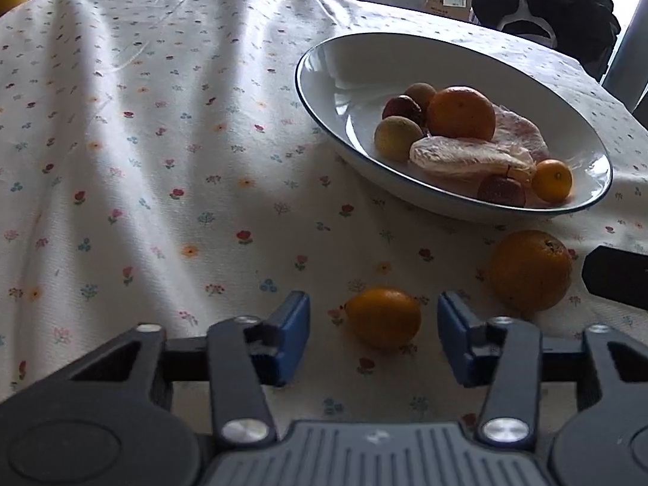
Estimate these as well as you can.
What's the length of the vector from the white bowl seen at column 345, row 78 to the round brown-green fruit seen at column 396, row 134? 0.074 m
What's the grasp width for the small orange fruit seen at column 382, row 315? 0.027 m or so.
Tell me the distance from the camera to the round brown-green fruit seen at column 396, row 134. Somewhere near 0.247 m.
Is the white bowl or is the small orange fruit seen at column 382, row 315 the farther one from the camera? That would be the white bowl.
